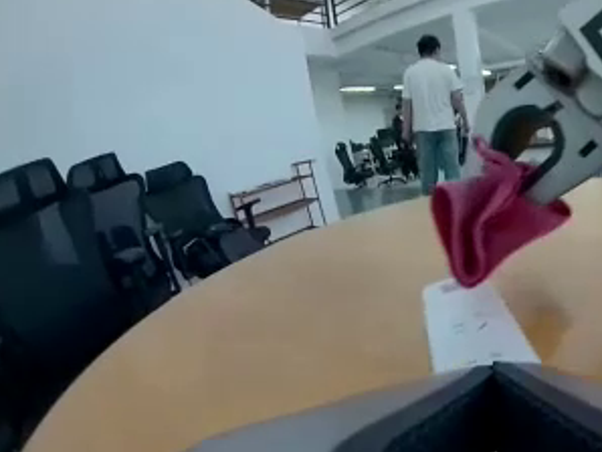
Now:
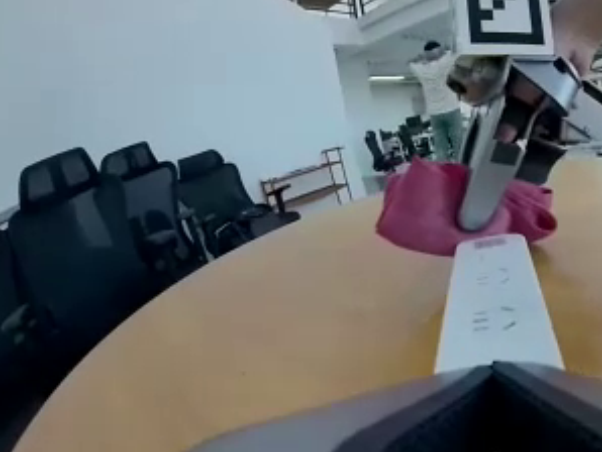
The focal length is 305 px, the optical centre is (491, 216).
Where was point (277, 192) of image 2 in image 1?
[247, 206]
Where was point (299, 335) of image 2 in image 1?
[286, 370]
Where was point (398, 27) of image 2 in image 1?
[372, 38]
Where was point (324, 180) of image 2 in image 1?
[294, 194]
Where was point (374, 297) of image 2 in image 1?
[358, 328]
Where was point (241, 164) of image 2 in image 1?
[209, 177]
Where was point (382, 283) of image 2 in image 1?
[365, 313]
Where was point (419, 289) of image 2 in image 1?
[402, 319]
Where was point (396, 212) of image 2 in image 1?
moved
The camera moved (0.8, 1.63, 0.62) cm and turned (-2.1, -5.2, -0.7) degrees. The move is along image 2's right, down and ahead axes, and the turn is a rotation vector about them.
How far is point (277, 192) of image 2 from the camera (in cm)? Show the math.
Match in image 1: (247, 206)
Lens distortion: too large to triangulate
Estimated depth ≈ 194.5 cm
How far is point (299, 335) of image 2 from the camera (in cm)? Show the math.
Match in image 1: (286, 370)
Lens distortion: too large to triangulate
Estimated depth ≈ 20.6 cm
